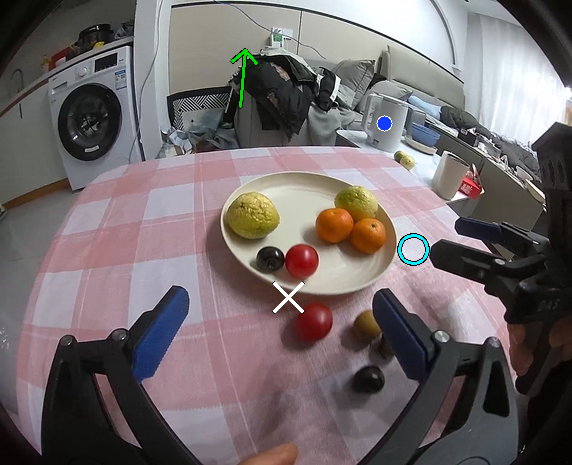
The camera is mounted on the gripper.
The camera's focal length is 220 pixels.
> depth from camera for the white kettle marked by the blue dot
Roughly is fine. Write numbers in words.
eighty-five centimetres
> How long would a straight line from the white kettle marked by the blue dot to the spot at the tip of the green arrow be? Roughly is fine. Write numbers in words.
one hundred forty-two centimetres
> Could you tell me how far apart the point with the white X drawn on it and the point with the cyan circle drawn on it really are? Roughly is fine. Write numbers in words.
twenty-one centimetres
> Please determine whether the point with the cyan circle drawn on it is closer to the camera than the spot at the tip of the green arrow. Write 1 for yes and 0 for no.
1
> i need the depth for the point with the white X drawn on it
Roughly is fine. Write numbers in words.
twenty-three centimetres
